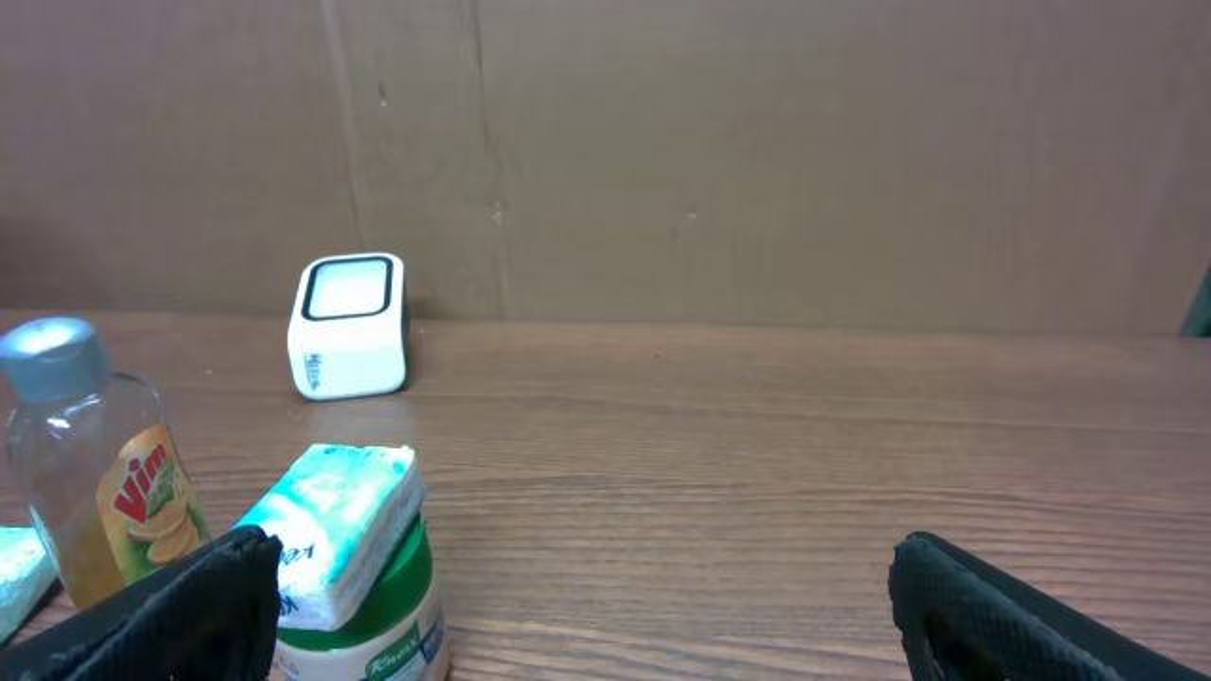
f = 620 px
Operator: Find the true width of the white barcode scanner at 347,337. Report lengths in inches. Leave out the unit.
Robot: 3.7
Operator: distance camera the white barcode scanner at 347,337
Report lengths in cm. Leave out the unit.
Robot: 49.1
